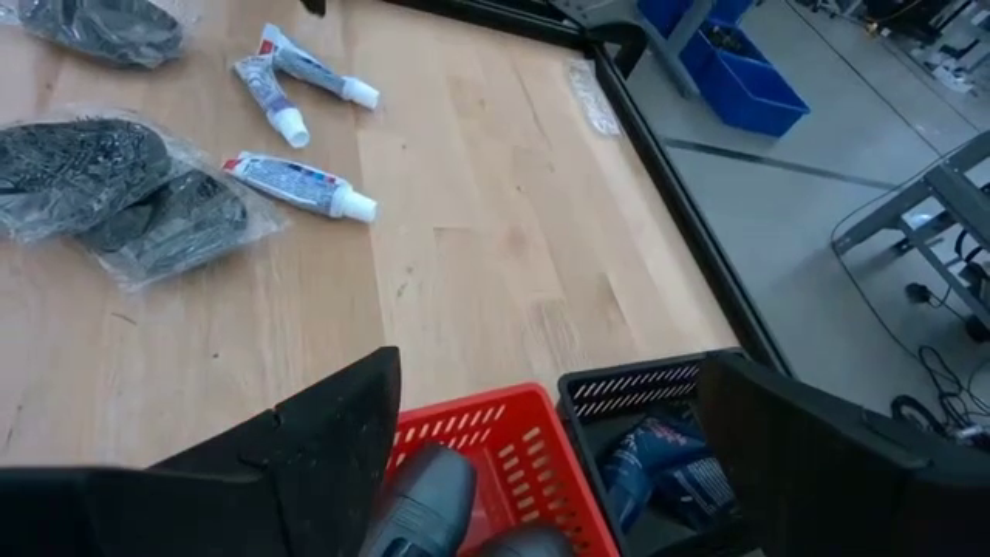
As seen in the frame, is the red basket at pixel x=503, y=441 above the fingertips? no
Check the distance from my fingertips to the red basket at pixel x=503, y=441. 17.3 cm
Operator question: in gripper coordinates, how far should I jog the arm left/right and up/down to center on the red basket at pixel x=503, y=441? 0.7 cm to the left, then 11.9 cm down
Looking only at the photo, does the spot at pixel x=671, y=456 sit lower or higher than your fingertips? lower
